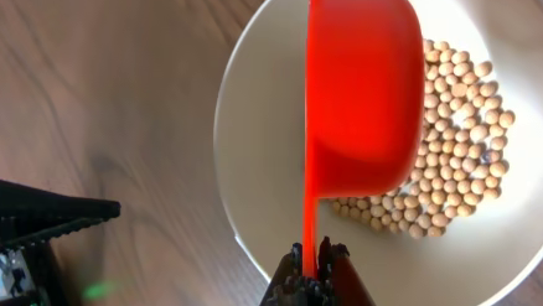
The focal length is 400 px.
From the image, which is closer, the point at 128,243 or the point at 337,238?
the point at 337,238

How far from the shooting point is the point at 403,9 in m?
0.10

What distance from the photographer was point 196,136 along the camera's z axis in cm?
38.4

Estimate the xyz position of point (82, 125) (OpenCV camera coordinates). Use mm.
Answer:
(-233, -34, 516)

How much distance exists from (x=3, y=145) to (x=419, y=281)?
0.69 meters

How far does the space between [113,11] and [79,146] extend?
171mm

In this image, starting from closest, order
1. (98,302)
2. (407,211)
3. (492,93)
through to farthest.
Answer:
1. (492,93)
2. (407,211)
3. (98,302)

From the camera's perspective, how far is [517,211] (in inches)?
6.64

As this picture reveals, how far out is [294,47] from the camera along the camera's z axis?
0.22m

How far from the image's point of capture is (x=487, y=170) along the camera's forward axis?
0.19m

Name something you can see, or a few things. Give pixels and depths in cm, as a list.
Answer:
- scoop [362, 93]: 8.6 cm
- bowl [531, 234]: 14.1 cm

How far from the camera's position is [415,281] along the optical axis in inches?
7.32

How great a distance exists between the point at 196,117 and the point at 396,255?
0.780 feet

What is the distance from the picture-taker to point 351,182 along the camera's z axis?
0.300ft

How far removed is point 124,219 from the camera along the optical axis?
453 mm

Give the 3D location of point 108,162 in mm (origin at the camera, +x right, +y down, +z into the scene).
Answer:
(-186, 11, 477)

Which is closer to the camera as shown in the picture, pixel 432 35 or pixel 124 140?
pixel 432 35

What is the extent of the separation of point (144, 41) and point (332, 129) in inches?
15.77
